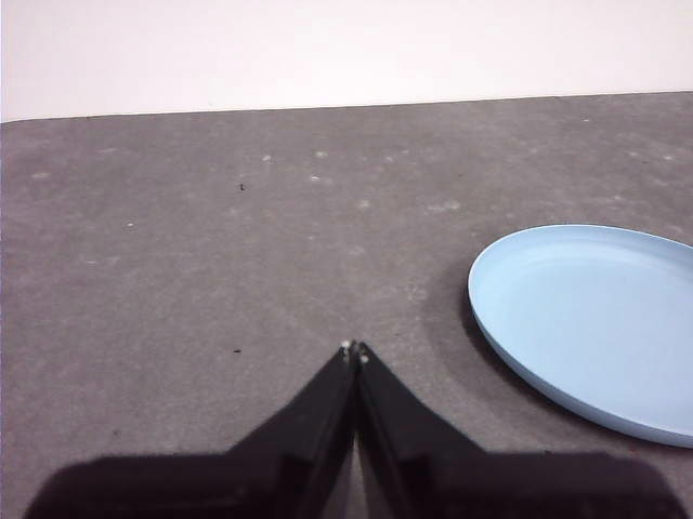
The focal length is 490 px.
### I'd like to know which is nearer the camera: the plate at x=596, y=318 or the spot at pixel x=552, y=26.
The plate at x=596, y=318 is closest.

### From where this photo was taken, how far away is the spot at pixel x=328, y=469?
Depth: 87 millimetres.

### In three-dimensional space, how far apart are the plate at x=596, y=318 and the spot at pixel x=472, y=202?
185 millimetres

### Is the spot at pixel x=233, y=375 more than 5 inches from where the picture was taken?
Yes

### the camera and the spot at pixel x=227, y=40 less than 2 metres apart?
Yes

